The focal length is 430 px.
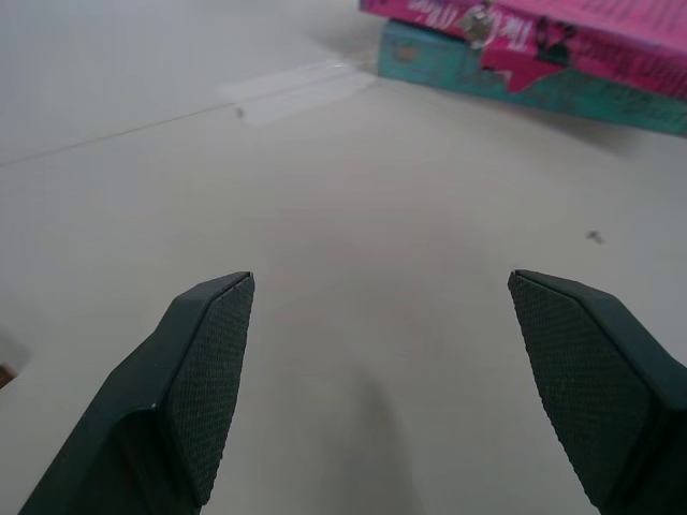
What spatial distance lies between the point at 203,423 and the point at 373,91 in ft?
0.864

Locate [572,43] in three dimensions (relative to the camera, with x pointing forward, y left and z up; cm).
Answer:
(24.7, -13.5, 12.8)

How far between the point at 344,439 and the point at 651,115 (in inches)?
11.39

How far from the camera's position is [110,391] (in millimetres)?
60

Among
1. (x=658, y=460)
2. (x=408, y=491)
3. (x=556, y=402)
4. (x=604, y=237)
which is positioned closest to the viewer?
(x=658, y=460)

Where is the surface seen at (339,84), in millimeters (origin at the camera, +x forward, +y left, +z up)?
(290, 3, 121)

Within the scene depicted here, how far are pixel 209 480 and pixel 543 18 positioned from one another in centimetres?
29.0

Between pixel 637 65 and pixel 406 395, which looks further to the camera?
pixel 637 65

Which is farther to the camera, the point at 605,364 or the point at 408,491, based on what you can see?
the point at 408,491

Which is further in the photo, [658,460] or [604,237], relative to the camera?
[604,237]

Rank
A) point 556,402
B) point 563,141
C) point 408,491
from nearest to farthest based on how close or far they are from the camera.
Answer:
point 556,402
point 408,491
point 563,141

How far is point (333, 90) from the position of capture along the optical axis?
283 mm

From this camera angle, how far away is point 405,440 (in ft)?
0.403

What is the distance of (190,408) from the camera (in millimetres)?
64

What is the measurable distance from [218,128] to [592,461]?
9.04 inches

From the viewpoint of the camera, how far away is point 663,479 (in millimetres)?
59

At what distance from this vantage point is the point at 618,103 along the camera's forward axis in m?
0.273

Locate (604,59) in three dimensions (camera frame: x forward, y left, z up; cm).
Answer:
(24.4, -15.2, 11.7)

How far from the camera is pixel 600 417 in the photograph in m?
0.068

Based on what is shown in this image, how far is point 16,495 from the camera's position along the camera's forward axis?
0.104 metres

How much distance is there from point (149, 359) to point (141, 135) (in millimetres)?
201

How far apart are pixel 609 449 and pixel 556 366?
1.8cm

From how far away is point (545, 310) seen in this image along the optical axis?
0.282 ft
